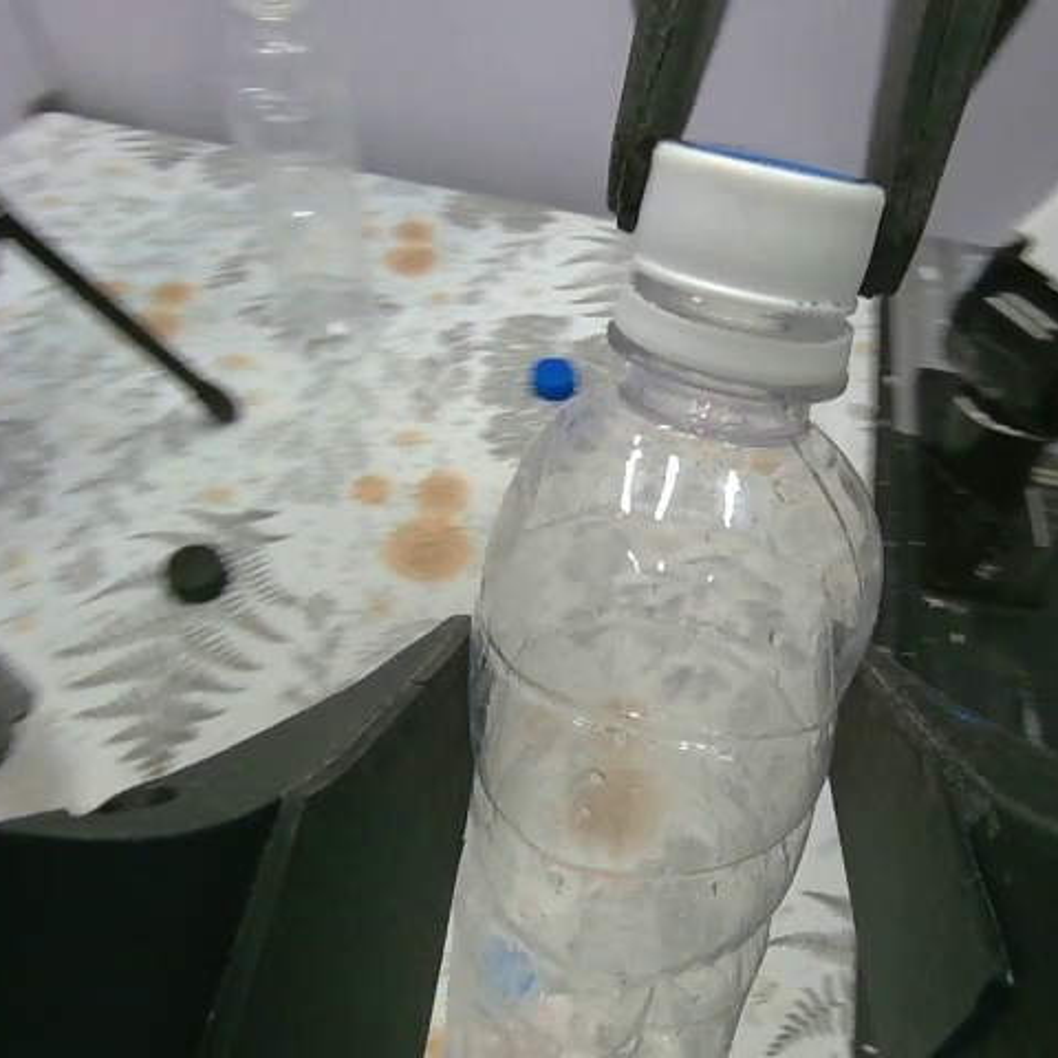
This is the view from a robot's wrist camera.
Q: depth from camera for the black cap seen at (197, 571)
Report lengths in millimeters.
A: around 417 mm
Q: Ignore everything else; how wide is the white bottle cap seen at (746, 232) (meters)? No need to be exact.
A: around 0.03 m
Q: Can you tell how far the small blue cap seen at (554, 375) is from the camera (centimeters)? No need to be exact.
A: around 54 cm
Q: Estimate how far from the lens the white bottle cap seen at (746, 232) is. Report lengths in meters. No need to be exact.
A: around 0.10 m
